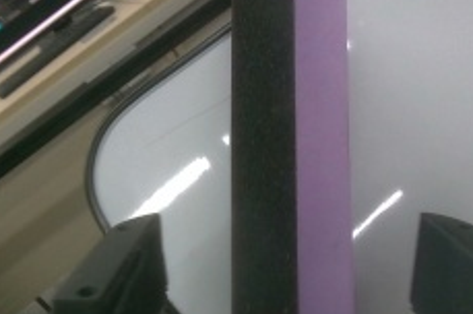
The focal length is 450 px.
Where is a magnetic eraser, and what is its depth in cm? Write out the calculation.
Location: (290, 100)
Edge pixels: (232, 170), (347, 168)
Size in pixels = sqrt((347 - 232)^2 + (170 - 168)^2) = 115 px
True size: about 2.7 cm
Distance = focal length * true size / size in pixels = 450 * 2.7 / 115 = 10.6 cm
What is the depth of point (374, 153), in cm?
15.5
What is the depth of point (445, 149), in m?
0.157
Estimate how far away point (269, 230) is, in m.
0.103
